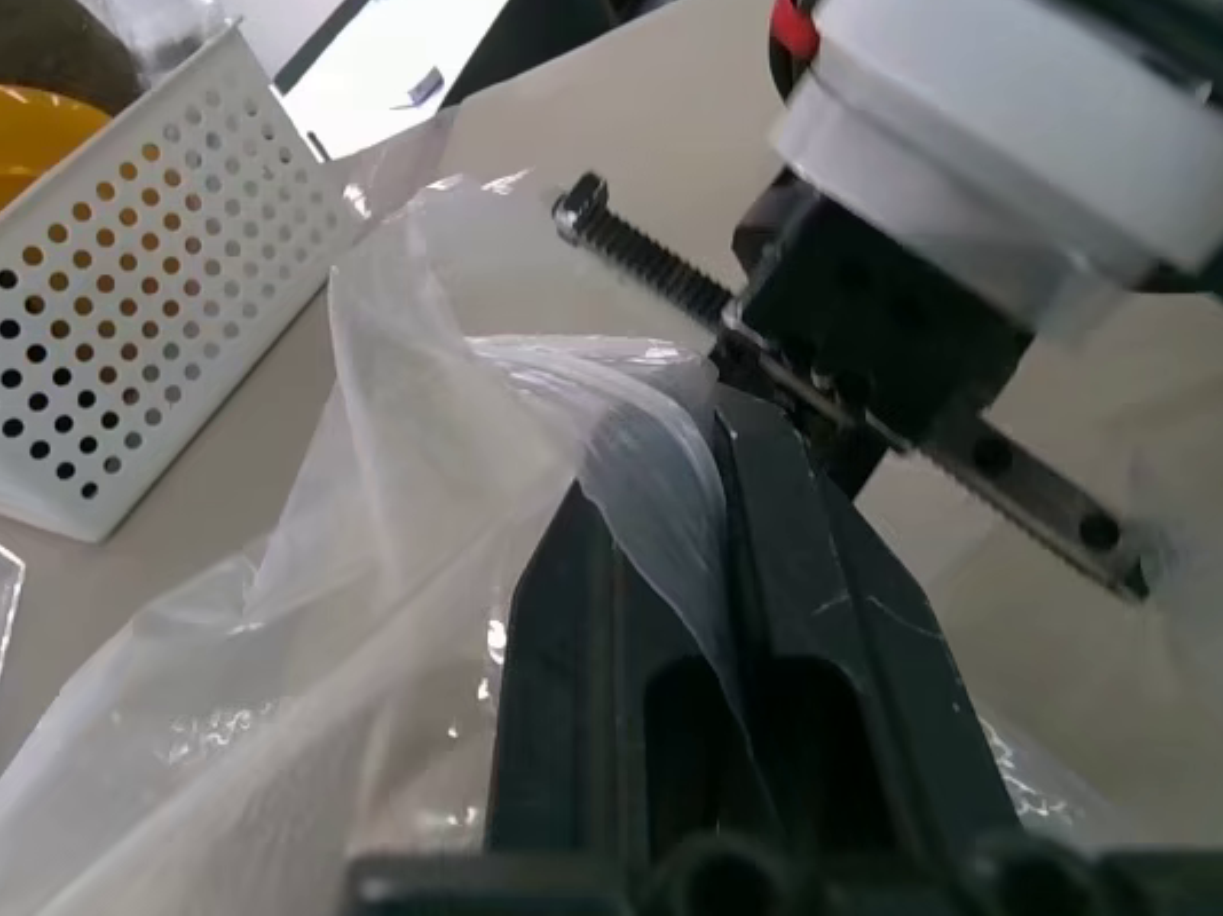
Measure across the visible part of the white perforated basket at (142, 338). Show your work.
Actual size ≈ 13.5 cm
Endpoints: (23, 197), (208, 416)
Size in the image = sqrt((208 - 23)^2 + (416 - 197)^2) = 287 px
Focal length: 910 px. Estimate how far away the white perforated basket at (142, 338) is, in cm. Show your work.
Distance from the camera = focal length * actual size / size in the image = 910 * 13.5 / 287 = 42.8 cm
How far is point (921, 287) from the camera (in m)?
0.120
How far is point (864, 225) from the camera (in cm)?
11.8
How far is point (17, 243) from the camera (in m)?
0.413
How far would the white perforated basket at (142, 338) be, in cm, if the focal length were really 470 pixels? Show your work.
Distance from the camera = focal length * actual size / size in the image = 470 * 13.5 / 287 = 22.1 cm
